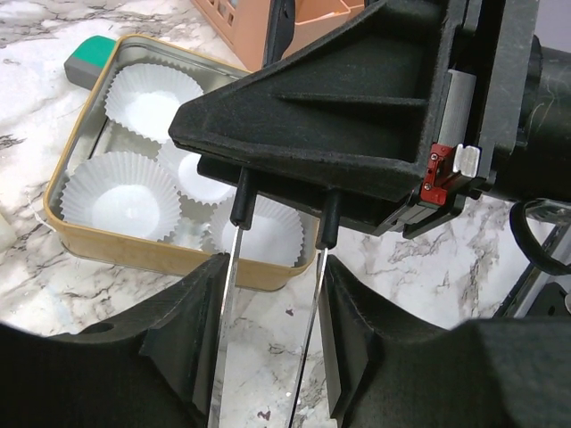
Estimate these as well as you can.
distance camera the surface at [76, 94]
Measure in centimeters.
Depth: 30.9 cm.
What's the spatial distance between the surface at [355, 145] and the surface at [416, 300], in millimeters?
Estimated: 276 mm.
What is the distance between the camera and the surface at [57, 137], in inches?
About 11.3 in.
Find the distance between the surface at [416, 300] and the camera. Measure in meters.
It's about 0.344 m away.
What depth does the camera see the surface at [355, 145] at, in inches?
About 4.4 in.
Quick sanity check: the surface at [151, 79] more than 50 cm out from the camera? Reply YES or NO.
NO.
